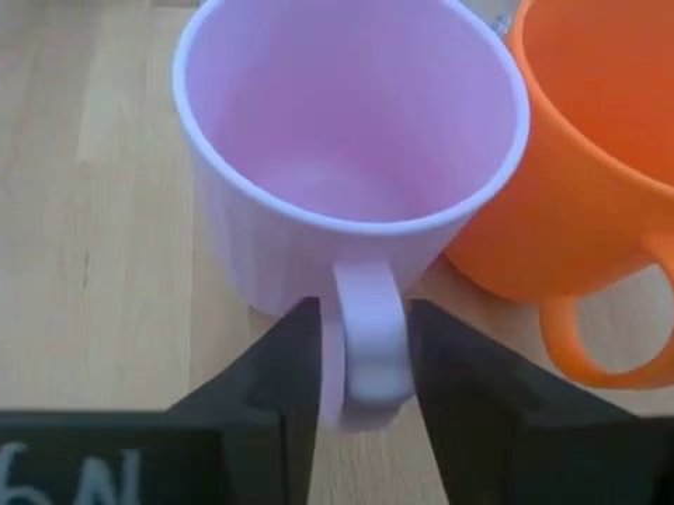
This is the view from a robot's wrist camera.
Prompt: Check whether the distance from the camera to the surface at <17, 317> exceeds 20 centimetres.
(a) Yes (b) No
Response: a

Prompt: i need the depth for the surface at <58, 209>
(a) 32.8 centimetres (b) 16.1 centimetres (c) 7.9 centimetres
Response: a

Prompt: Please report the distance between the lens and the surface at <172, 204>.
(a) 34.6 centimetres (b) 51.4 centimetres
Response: a

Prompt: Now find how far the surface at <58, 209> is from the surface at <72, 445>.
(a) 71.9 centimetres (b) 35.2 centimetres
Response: b

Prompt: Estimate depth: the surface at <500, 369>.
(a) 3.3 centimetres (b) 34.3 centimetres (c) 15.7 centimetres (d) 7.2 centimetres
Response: d

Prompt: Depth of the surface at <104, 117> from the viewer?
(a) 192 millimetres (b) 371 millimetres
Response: b

